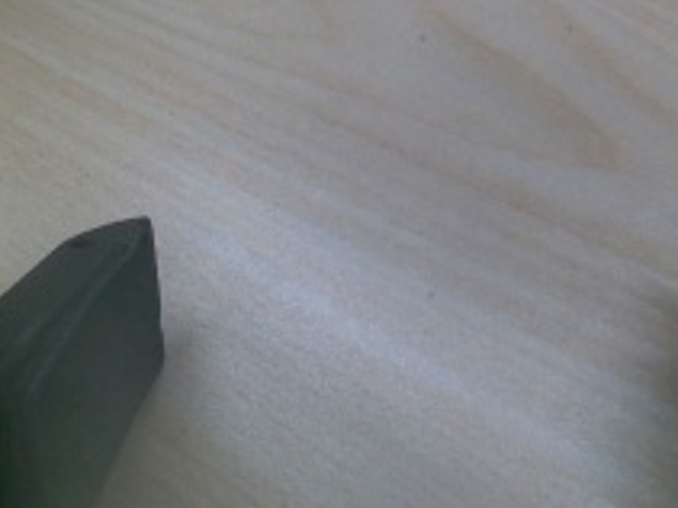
### From this vantage point, how far off is the spot at pixel (1, 11)?
13.7 cm

### What is the depth value of the spot at pixel (637, 233)?
11.0 cm

### How much distance separates the camera from the spot at pixel (599, 316)?
10.4 cm

### how far away is the spot at pixel (207, 172) from the camera in this shot
11.9 cm

### Which has the lower depth value, the spot at pixel (56, 188) or the spot at pixel (159, 490)?
the spot at pixel (159, 490)

### Can you tell how far the spot at pixel (374, 162) is from the camera?
11.8 cm

### How much is the distance from the spot at pixel (637, 233) to the spot at pixel (159, 490)?
8.1 cm

